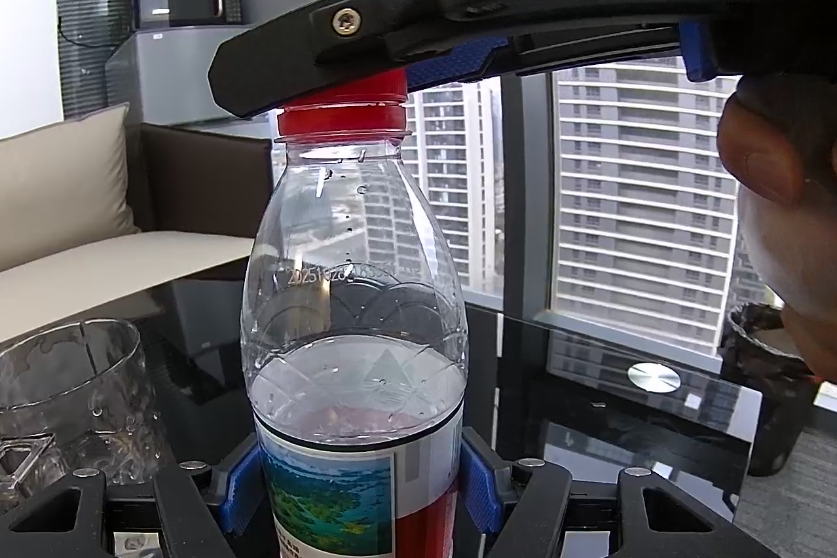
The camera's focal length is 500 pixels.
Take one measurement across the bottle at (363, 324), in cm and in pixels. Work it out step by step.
True span ~ 4.9 cm
Edges: (241, 333), (465, 318)
Span in the image = sqrt((465 - 241)**2 + (333 - 318)**2) = 225 px
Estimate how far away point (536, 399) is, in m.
0.289
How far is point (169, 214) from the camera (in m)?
1.358
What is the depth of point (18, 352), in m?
0.184
